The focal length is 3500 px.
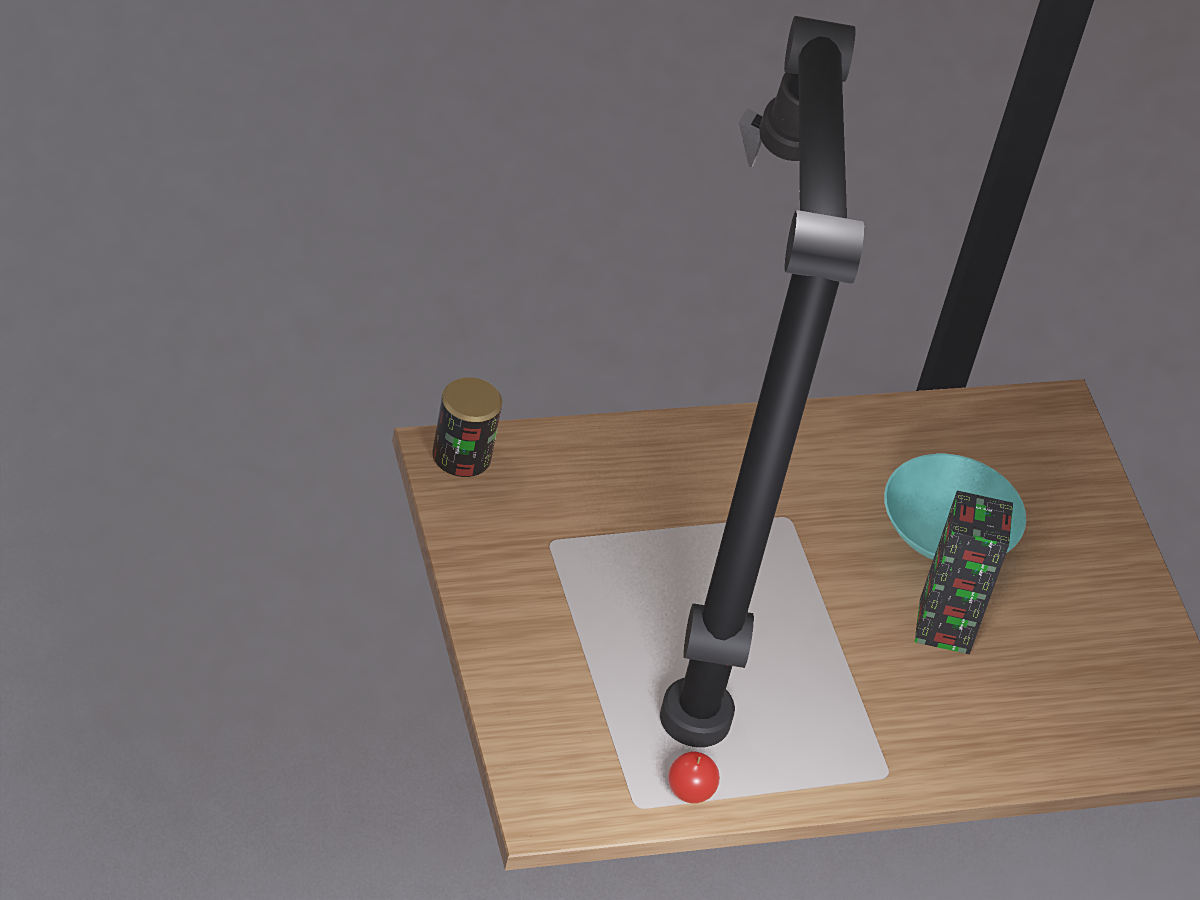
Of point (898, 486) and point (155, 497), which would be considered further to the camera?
point (155, 497)

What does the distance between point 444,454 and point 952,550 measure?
0.641m

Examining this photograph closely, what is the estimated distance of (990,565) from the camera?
4.135 meters

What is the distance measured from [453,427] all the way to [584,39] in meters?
2.225

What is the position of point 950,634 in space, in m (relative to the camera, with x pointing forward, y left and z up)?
(4.233, -0.424, -0.223)

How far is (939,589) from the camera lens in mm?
4178

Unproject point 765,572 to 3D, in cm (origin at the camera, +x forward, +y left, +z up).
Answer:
(429.2, -20.3, -15.0)

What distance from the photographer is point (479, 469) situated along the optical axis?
14.164 ft

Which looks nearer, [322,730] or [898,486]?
[898,486]

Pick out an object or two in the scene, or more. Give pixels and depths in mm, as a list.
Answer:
- can (467, 427): 4252 mm

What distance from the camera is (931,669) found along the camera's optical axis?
4229 millimetres

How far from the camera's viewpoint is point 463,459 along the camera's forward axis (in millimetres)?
4294

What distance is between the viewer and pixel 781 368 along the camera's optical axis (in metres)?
3.671

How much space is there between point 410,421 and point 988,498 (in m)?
1.689

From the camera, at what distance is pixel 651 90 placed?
20.648ft

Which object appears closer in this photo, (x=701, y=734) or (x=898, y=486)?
(x=701, y=734)

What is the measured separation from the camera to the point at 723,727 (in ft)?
13.371

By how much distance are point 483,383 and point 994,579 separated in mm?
667
